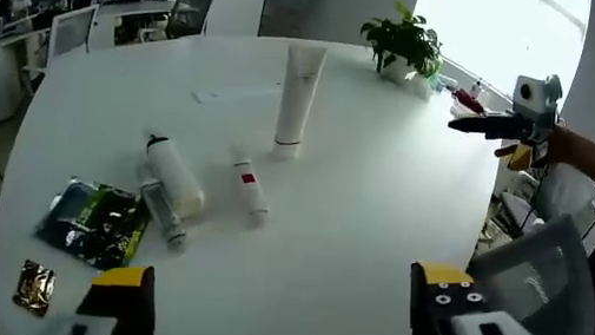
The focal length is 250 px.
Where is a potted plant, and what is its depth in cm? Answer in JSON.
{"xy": [404, 47], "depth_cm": 90.3}
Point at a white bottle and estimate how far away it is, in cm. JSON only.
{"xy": [184, 192], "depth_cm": 27.1}
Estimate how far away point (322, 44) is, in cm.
133.1
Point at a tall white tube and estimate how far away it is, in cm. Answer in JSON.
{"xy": [305, 59], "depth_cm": 31.8}
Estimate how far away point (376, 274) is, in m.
0.27
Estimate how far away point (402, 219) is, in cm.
35.5
